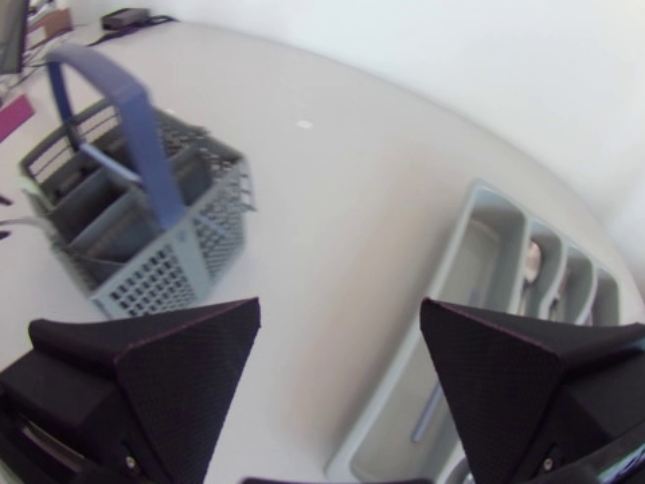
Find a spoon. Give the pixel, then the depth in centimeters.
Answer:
(534,264), 32.0 centimeters

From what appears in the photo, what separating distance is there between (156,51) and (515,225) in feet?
2.812

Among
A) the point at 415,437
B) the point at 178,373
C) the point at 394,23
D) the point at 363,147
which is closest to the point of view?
the point at 178,373

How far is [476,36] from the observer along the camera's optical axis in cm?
42.4

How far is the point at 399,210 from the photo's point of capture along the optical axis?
371 mm

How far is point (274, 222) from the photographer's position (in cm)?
33.6

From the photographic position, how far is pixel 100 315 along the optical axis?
0.794ft

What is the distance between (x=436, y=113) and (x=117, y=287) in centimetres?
58.8

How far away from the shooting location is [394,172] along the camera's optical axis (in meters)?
0.411

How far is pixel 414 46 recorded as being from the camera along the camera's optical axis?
19.98 inches

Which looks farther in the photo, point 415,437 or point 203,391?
point 415,437

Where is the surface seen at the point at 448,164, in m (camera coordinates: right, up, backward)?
(0.198, 0.121, -0.443)

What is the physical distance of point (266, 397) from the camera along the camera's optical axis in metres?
0.232

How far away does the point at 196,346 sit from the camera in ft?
0.227

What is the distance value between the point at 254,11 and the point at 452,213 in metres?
0.711

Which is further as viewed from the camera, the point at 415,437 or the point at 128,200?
the point at 415,437

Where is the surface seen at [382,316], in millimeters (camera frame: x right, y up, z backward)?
(58, -73, -289)

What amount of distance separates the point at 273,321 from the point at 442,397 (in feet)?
0.567
